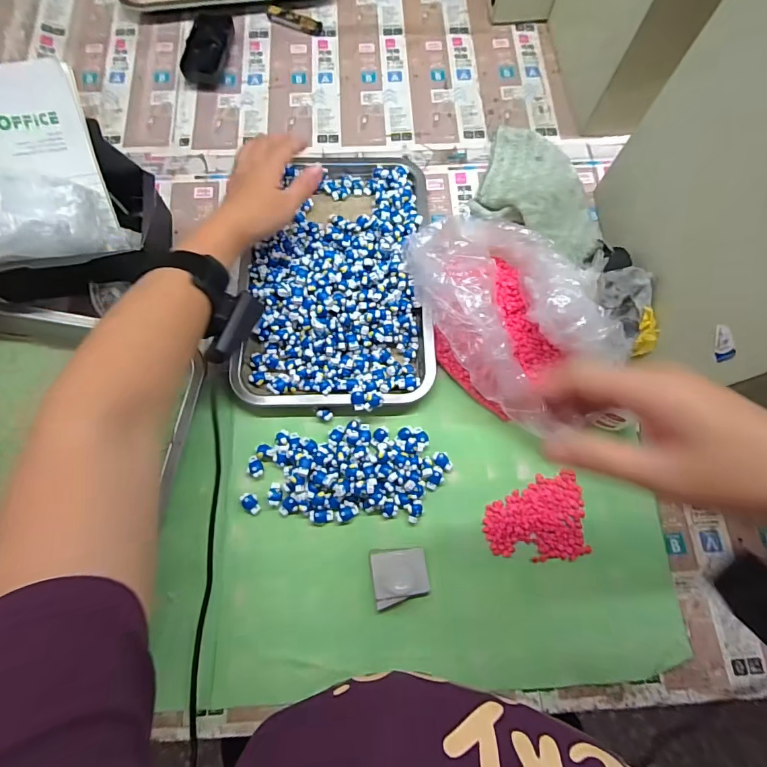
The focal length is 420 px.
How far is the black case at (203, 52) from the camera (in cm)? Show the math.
Edges: (217, 14), (198, 89)
True span ≈ 10.6 cm
Span in the image = sqrt((217 - 198)^2 + (89 - 14)^2) = 77 px
Distance = focal length * true span / span in the image = 420 * 10.6 / 77 = 57.8 cm
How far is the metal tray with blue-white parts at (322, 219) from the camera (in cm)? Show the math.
Edges: (331, 158), (331, 409)
True span ≈ 27.7 cm
Span in the image = 409 - 158 = 251 px
Distance = focal length * true span / span in the image = 420 * 27.7 / 251 = 46.4 cm
